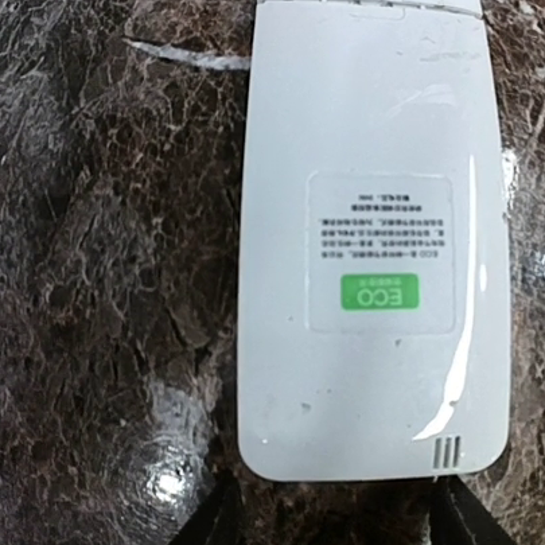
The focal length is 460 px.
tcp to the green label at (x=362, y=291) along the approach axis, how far 0.5 inches
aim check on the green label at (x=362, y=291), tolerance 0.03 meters no
